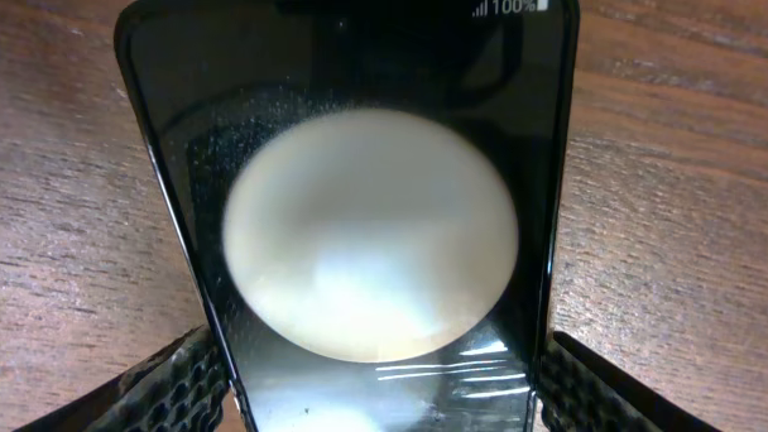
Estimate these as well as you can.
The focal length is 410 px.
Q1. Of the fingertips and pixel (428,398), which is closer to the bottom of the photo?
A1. Pixel (428,398).

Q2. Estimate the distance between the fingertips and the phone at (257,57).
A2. About 6.8 centimeters.

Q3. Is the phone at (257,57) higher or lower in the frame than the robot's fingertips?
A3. Higher.

